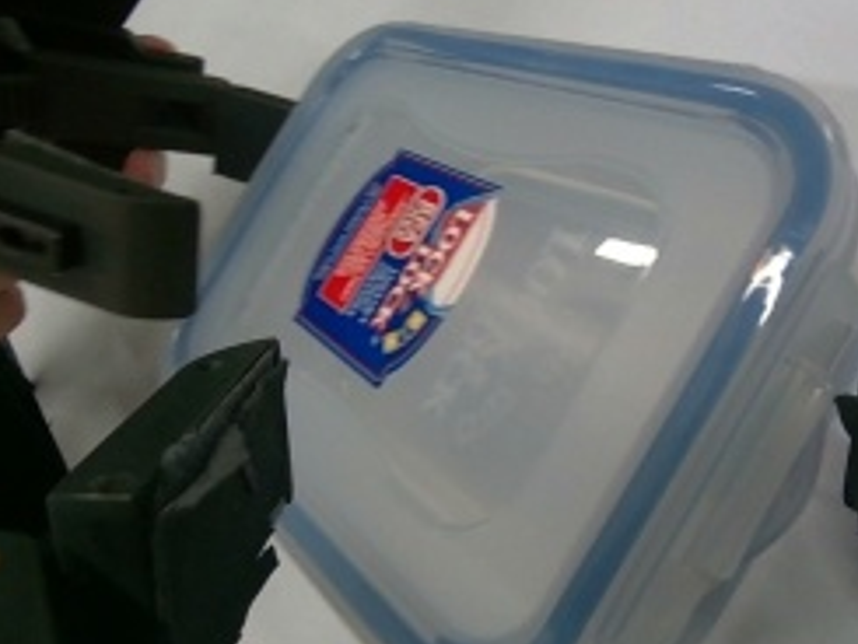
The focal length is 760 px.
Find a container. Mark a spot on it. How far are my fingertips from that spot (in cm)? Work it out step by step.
Where the fingertips would meet: at (563, 386), depth ≈ 11.2 cm
Container: at (544, 232), depth ≈ 11.0 cm
Ahead = object depth − fingertip depth = 11.0 − 11.2 = -0.2 cm
Right of the fingertips ≈ -0.3 cm
Down from the fingertips ≈ -2.2 cm
Total distance = √(ahead² + right² + down²) = √((-0.2)² + (-0.3)² + (-2.2)²) = 2.2 cm
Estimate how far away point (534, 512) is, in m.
0.095
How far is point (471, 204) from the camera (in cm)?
12.1
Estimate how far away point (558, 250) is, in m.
0.107
